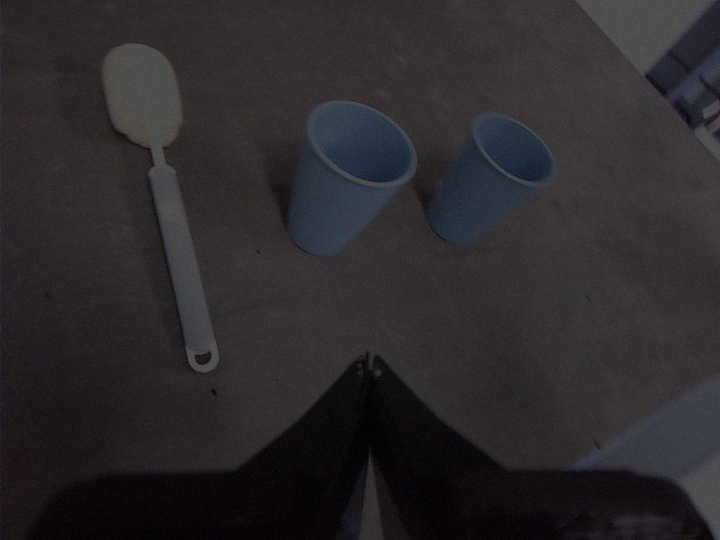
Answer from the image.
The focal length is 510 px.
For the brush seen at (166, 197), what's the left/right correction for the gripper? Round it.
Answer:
Just about 15 cm left.
